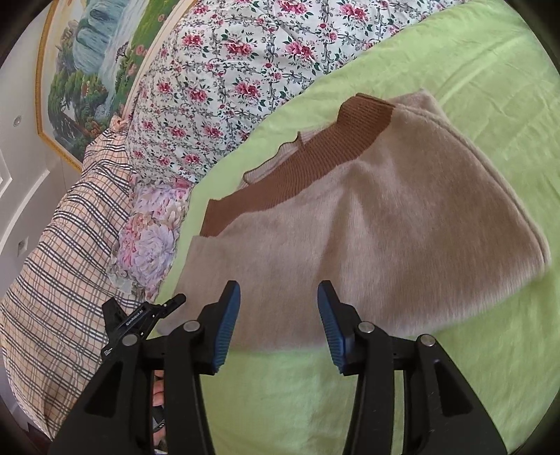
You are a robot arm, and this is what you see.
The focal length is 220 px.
Question: Tell which is farther away: the spot at x=219, y=160 or the spot at x=244, y=62.
Answer: spot at x=219, y=160

Question: From where this photo was taken, how far away is the spot at x=178, y=78? Give it in millimetres. No need to be exact. Leave out the unit.
Answer: 375

Question: How far off is the spot at x=345, y=386 from the spot at x=178, y=78? Give it in millimetres. No need to be exact. Leave out the unit.
Answer: 608

Question: Give me the depth of the spot at x=345, y=386. Give it in millimetres. No need to be exact. Leave out the unit.
Answer: 119

Question: What depth would a depth sensor at the camera report for the spot at x=238, y=91? Give it in millimetres. No need to be exact. Leave out the unit.
Answer: 405

Question: How far is the spot at x=179, y=98 to the spot at x=124, y=161? Give it in millimetres. No need to be exact. Leave out the unit.
Answer: 426

